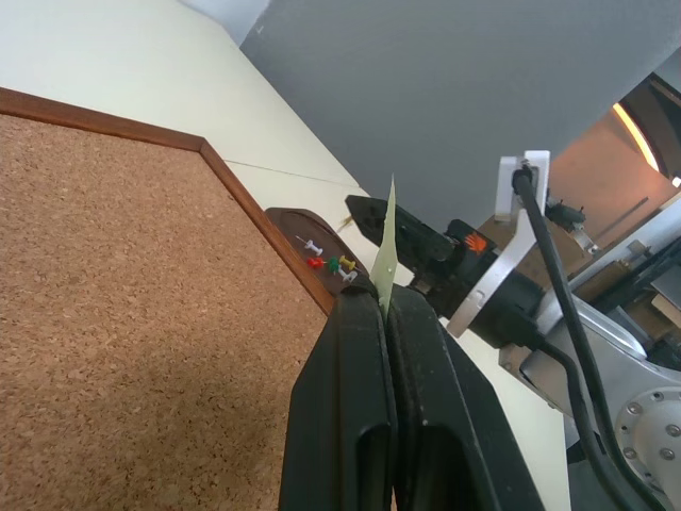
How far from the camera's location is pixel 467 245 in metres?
0.244

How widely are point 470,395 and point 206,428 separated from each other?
0.115 metres

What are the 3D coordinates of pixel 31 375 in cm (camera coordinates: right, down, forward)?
(-9.0, 3.5, 12.0)

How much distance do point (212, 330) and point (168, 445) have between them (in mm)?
57

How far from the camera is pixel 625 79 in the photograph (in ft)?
2.155

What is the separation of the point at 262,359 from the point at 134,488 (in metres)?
0.080

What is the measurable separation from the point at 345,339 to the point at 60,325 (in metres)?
0.116

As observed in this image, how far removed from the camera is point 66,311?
14.1cm

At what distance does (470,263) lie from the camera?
240mm

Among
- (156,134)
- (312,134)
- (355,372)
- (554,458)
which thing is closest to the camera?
(355,372)

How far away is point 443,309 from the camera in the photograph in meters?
0.251

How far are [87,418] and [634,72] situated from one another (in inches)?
32.43

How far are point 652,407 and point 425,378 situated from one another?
0.646 ft

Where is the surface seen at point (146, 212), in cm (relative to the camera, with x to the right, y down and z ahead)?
(-9.8, -2.2, 20.8)

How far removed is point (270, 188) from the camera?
0.373 meters

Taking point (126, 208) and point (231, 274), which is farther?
point (231, 274)

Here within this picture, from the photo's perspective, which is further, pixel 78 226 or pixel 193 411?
pixel 78 226

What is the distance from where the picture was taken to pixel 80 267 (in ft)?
0.516

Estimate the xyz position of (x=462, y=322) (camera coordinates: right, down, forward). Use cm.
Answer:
(6.7, 3.7, 23.5)

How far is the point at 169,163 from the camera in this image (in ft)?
0.842

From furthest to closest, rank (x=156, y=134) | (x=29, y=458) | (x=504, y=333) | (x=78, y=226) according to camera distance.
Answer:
1. (x=156, y=134)
2. (x=504, y=333)
3. (x=78, y=226)
4. (x=29, y=458)

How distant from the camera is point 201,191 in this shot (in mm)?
260

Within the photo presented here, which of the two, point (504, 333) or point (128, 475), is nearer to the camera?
point (128, 475)
